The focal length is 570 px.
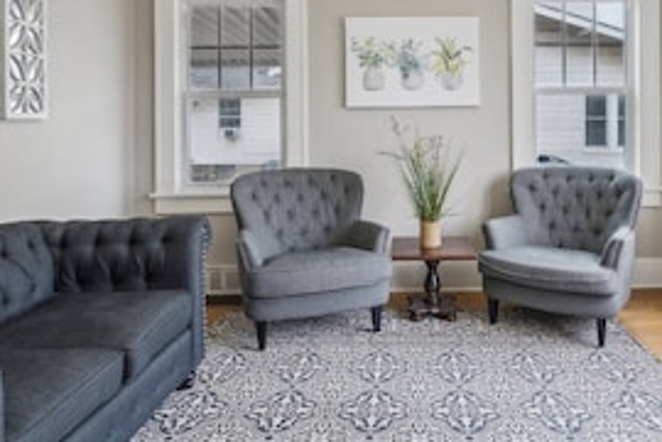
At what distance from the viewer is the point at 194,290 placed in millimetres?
2956

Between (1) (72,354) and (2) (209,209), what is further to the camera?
(2) (209,209)

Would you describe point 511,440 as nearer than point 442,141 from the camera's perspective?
Yes

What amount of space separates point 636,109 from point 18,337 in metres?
3.74

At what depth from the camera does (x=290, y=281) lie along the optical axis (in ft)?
10.7

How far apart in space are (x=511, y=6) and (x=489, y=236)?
5.34 feet

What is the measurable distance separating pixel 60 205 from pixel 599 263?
3010 millimetres

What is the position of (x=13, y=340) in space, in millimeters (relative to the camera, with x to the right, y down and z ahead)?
(-1098, 376, 2371)

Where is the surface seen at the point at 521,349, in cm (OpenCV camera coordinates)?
(104, 65, 311)

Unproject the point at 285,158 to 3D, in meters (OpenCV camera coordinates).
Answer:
(-0.28, -0.48, 4.10)

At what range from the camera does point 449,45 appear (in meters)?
3.80

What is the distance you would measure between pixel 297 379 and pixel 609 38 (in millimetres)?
3043

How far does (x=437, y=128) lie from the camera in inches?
156

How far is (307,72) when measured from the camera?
395 centimetres

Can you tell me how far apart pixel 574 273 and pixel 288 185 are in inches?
71.8

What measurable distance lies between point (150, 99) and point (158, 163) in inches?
17.8

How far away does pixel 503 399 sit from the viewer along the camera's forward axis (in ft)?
8.67

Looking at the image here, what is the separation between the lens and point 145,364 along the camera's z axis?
8.16 feet

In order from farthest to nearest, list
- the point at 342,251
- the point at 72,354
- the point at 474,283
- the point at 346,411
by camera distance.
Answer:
1. the point at 474,283
2. the point at 342,251
3. the point at 346,411
4. the point at 72,354

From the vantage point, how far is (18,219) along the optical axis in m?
3.11

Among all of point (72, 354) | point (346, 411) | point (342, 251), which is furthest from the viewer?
point (342, 251)

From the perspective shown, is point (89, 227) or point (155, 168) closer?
point (89, 227)

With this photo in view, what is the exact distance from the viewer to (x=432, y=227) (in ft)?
12.0
